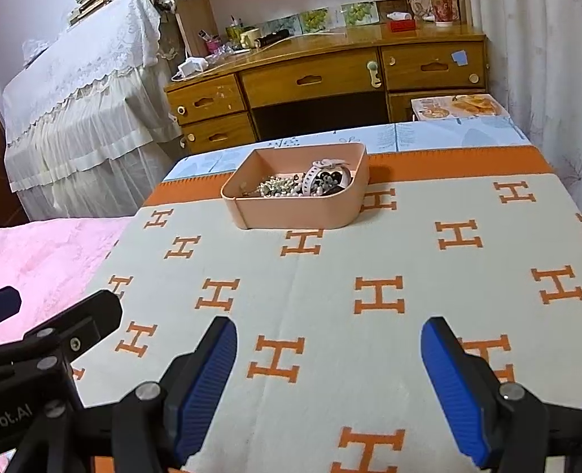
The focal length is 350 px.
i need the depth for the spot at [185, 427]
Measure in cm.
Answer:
7.4 cm
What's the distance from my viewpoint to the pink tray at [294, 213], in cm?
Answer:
40.1 cm
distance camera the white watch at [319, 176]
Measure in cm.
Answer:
40.7 cm
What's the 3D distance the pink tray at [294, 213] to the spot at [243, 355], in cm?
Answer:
17.5 cm
